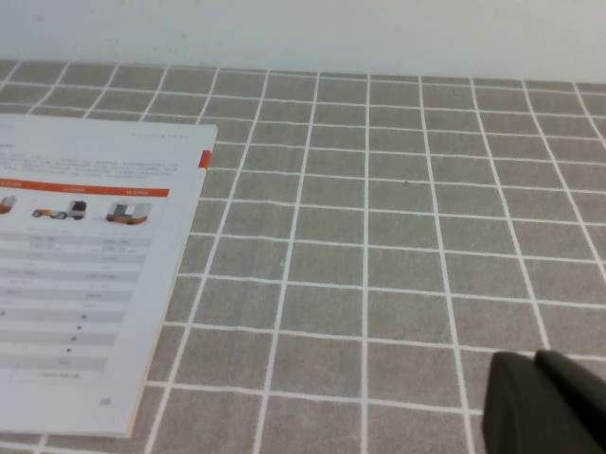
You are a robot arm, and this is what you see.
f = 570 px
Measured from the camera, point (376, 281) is 0.344 metres away.
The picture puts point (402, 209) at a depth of 0.399 metres.
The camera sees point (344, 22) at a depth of 0.525 metres.
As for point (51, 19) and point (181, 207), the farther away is point (51, 19).
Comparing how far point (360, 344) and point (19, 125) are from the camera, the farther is point (19, 125).
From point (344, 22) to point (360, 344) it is 0.334 metres.
